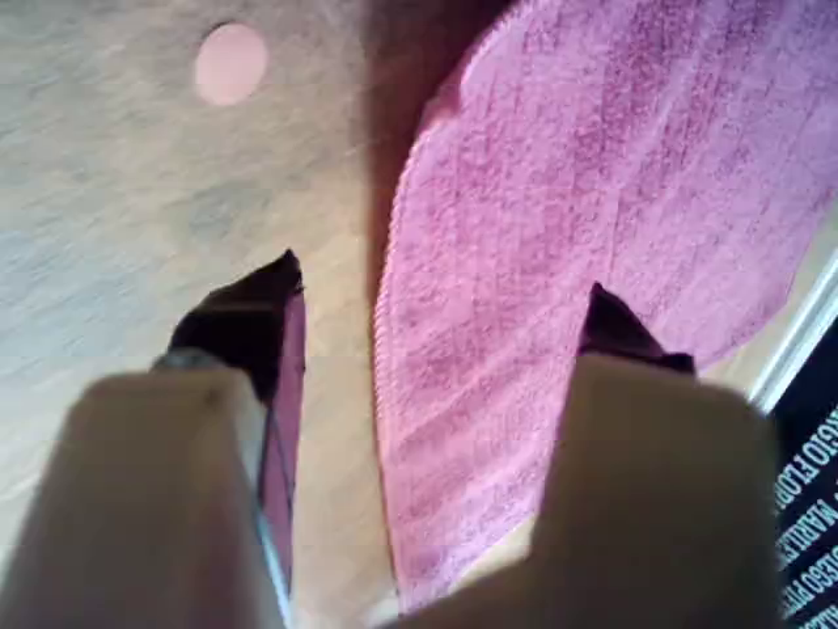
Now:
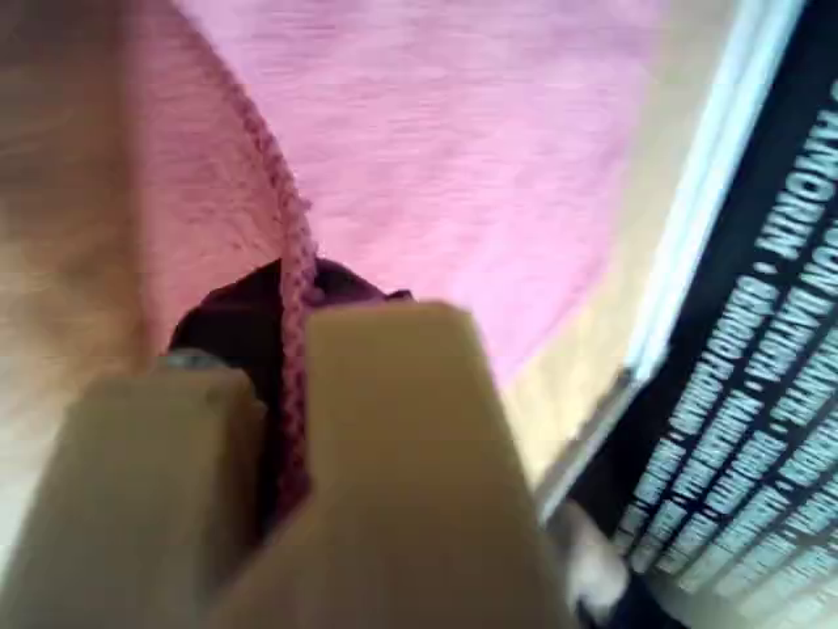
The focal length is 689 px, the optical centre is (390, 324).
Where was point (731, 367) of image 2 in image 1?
[817, 473]
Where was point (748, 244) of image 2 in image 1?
out of view
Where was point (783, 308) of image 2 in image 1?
out of view
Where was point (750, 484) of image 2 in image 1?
[811, 596]
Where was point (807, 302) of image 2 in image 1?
out of view
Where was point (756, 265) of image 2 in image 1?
out of view
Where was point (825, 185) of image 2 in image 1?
out of view
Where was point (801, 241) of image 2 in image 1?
out of view
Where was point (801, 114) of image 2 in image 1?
out of view
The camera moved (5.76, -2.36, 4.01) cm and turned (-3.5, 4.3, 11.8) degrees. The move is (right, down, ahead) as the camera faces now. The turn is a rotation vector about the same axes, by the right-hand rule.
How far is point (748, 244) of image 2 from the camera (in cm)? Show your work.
Match in image 1: out of view, so can't triangulate
Depth by eye ≈ 61.5 cm
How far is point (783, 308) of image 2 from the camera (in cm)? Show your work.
Match in image 1: out of view, so can't triangulate
Depth by eye ≈ 63.9 cm
